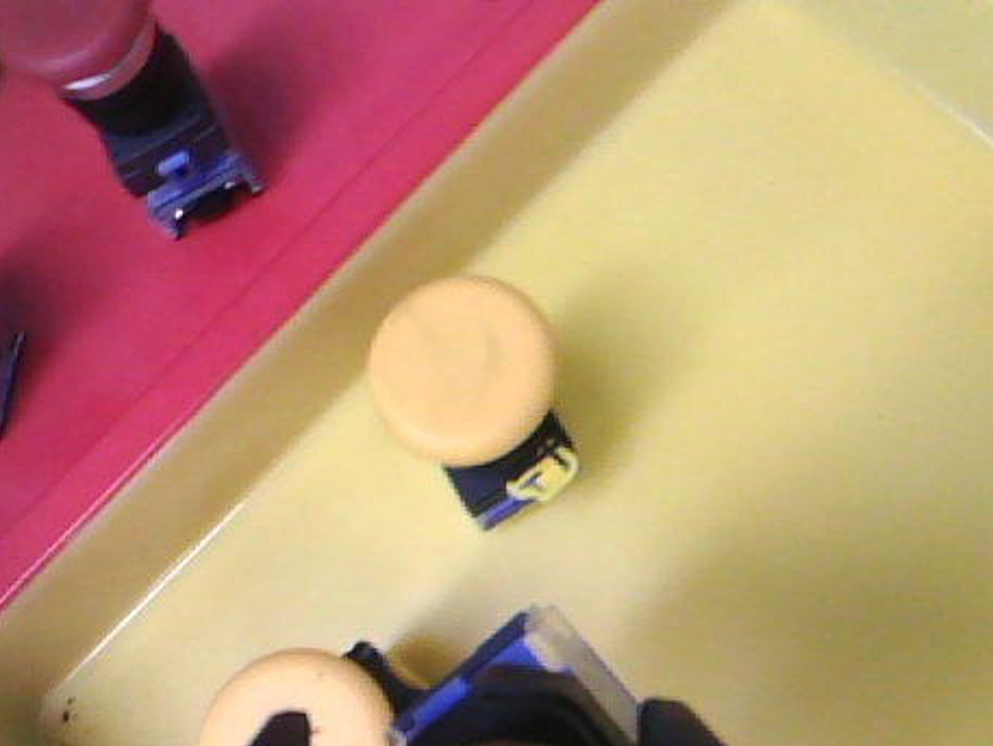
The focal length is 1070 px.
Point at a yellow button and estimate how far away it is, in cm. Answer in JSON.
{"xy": [461, 364], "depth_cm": 21.0}
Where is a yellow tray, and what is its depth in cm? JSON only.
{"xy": [841, 249], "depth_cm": 27.7}
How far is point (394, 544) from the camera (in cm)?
28.0
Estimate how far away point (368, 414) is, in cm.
28.8
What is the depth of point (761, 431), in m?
0.27
